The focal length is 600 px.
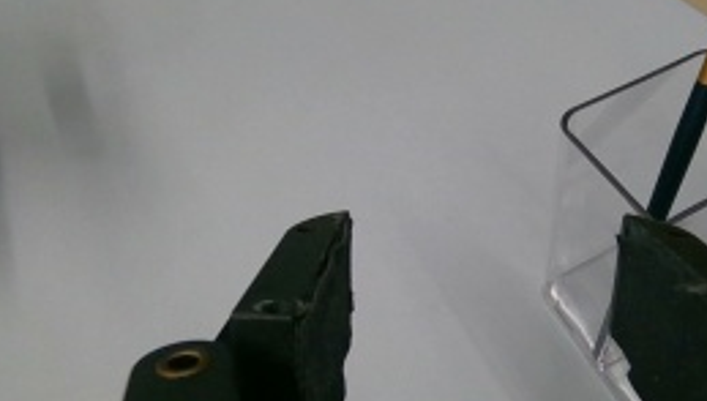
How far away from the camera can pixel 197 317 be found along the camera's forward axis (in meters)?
0.272

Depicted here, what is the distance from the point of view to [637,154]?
7.69 inches

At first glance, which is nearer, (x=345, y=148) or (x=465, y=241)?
(x=465, y=241)

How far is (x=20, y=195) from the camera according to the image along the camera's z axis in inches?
13.57

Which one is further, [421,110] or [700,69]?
[421,110]

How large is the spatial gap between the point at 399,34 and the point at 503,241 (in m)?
0.164

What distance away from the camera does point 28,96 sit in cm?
39.6

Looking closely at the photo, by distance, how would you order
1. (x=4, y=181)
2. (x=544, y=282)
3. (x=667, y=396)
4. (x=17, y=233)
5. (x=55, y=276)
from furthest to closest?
(x=4, y=181) → (x=17, y=233) → (x=55, y=276) → (x=544, y=282) → (x=667, y=396)

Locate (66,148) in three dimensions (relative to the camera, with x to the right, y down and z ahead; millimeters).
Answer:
(-162, -29, 361)

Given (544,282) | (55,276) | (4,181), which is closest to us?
(544,282)

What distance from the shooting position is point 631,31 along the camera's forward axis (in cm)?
32.9

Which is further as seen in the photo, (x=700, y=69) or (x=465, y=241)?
(x=465, y=241)

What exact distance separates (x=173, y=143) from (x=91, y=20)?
15.2 centimetres

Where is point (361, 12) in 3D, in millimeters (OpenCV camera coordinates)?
(7, -121, 386)

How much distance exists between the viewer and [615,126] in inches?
7.07

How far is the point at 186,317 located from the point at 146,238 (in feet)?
0.180

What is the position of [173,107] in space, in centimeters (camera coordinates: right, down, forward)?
(-10.4, -5.4, 36.4)

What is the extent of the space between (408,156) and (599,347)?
0.134 metres

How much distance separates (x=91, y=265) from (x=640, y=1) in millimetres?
340

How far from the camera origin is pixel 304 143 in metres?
0.325

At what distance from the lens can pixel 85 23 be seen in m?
0.435

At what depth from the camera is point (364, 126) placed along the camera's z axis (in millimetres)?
324

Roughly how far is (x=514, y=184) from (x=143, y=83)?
239 millimetres
